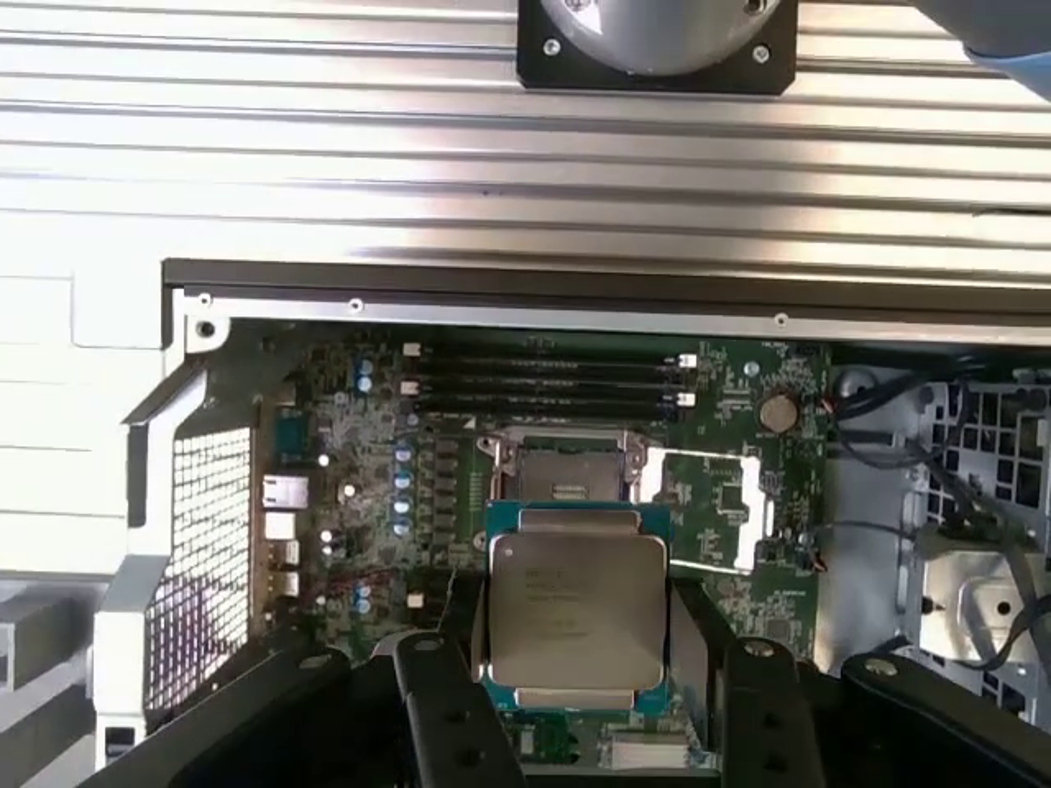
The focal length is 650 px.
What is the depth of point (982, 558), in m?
0.282
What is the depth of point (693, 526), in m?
0.366
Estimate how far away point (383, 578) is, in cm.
36.7
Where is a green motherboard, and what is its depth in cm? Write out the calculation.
Position in the image: (399, 422)
Edges: (311, 494), (821, 494)
Apparent size = 821 − 311 = 510 px
Actual size ≈ 28.5 cm
Depth = focal length × actual size / apparent size = 650 × 28.5 / 510 = 36.3 cm
